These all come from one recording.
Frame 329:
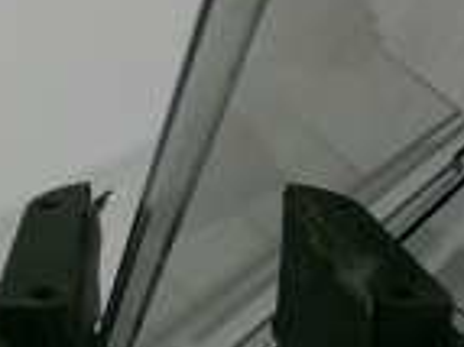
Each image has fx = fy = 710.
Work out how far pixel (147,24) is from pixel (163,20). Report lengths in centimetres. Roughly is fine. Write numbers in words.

one centimetre

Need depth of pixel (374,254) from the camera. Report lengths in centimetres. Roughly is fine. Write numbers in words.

eight centimetres

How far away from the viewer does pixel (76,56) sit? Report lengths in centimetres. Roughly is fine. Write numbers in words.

thirty-one centimetres

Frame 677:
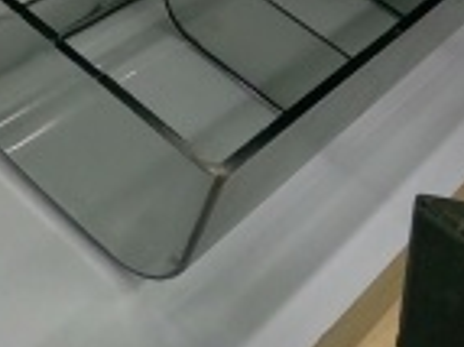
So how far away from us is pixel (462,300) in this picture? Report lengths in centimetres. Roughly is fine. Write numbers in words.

eight centimetres

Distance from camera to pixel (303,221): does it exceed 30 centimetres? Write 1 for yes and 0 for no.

0

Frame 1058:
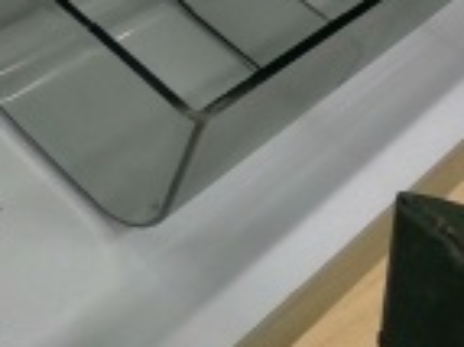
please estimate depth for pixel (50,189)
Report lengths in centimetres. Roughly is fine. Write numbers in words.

fifteen centimetres

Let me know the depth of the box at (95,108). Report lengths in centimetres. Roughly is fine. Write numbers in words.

twelve centimetres

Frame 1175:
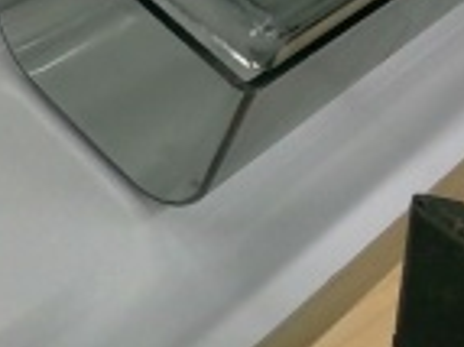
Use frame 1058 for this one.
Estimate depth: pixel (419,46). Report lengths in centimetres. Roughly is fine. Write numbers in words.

twenty-one centimetres

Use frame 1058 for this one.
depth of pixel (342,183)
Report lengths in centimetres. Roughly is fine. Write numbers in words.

seventeen centimetres

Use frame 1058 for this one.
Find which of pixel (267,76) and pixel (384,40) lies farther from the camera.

pixel (384,40)

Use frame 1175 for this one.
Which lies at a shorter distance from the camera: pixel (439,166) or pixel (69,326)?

pixel (69,326)

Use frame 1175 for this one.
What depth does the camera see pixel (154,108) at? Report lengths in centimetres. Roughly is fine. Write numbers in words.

twelve centimetres

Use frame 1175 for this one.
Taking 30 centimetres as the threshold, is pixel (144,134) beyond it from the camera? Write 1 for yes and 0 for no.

0

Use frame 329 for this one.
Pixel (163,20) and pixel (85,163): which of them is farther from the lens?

pixel (163,20)

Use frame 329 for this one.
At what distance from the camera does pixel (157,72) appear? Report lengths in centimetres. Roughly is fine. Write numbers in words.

thirty-two centimetres

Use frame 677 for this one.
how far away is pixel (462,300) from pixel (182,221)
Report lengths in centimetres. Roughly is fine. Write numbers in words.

five centimetres

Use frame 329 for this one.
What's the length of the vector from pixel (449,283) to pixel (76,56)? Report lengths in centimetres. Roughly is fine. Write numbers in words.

eighteen centimetres

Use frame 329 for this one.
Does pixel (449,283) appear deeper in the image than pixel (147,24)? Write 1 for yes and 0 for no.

0

